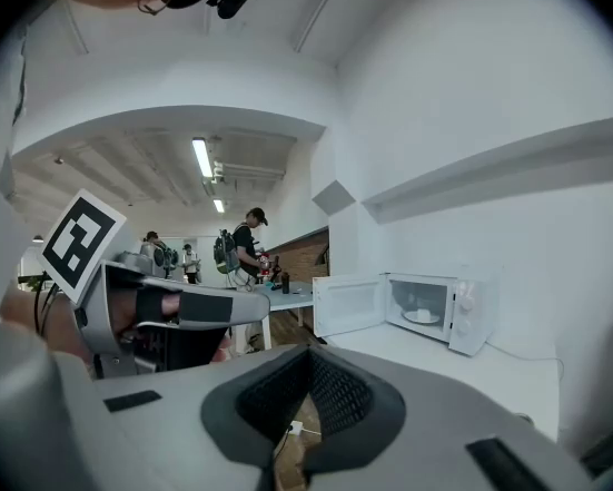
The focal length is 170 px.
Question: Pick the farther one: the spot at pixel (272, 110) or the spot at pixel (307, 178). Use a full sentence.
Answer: Comparing the spot at pixel (307, 178) and the spot at pixel (272, 110), the more distant object is the spot at pixel (307, 178).

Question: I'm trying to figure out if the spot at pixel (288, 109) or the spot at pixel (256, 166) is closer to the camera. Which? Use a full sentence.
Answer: The spot at pixel (288, 109) and the spot at pixel (256, 166) differ in depth, and the closer of them is the spot at pixel (288, 109).

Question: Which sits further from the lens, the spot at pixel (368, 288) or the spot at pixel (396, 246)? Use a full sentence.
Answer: When the spot at pixel (396, 246) and the spot at pixel (368, 288) are compared by camera distance, the farther is the spot at pixel (396, 246).

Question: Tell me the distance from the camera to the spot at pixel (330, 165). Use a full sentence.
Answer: In camera coordinates, the spot at pixel (330, 165) has a depth of 1.162 m.

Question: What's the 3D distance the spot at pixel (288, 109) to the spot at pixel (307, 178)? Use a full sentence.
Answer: The real-world distance between the spot at pixel (288, 109) and the spot at pixel (307, 178) is approximately 1.082 m.

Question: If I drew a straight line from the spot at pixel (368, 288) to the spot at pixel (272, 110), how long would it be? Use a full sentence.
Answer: As the crow flies, the spot at pixel (368, 288) to the spot at pixel (272, 110) is 1.352 m.

